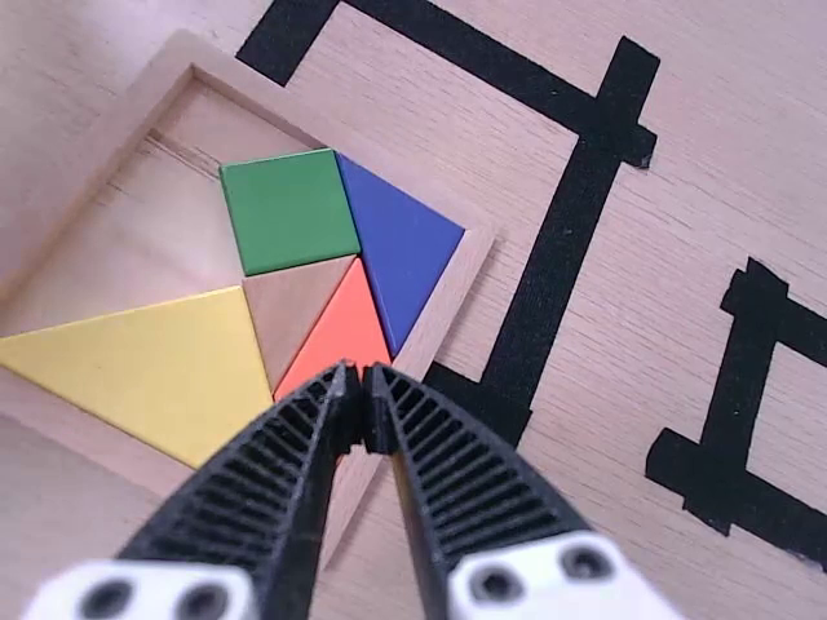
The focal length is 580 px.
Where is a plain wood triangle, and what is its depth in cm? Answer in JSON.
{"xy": [295, 310], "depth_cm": 17.1}
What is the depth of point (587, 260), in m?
0.207
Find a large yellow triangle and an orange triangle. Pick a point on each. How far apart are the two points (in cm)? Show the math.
Large yellow triangle: at (149, 362), depth ≈ 16.0 cm
Orange triangle: at (343, 339), depth ≈ 17.3 cm
Offset across the image ≈ 5.1 cm
Depth offset = 17.3 - 16.0 = 1.3 cm
Straight-line distance = √(offset across the image² + depth offset²) = √(5.1² + 1.3²) = 5.3 cm
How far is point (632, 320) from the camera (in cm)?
20.5
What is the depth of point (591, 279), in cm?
20.5
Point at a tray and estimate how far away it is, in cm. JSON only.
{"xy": [155, 116], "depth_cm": 18.1}
